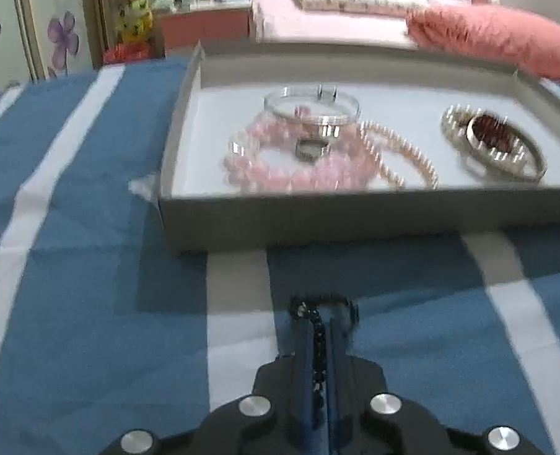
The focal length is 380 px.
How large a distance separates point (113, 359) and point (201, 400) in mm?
41

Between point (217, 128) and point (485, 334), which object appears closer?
point (485, 334)

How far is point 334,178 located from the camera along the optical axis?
7.88 inches

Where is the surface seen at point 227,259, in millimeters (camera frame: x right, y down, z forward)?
(-24, 14, 172)

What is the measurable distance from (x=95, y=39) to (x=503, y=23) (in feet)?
6.445

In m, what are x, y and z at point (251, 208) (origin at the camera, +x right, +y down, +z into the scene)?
(-0.012, -0.008, 0.156)

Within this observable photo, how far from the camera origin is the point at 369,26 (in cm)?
142.3

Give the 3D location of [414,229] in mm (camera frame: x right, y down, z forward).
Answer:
(65, 1, 178)

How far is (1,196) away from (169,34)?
1780 millimetres

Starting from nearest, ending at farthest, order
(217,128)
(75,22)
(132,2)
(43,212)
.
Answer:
(43,212)
(217,128)
(75,22)
(132,2)

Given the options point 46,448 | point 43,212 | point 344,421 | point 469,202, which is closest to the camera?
point 344,421

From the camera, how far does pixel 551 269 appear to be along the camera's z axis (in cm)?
16.8

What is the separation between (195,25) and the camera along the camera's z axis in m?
1.653

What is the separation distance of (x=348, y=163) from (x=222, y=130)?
9.1cm

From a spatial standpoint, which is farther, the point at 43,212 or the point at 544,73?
the point at 544,73

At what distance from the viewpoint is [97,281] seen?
162 mm

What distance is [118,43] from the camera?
1.817m

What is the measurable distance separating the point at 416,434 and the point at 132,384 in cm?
11.0

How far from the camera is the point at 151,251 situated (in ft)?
0.574

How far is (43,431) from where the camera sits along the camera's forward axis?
0.111 metres

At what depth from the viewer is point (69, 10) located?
4.541 feet

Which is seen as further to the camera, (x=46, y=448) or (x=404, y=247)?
(x=404, y=247)

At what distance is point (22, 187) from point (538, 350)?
1.009 feet
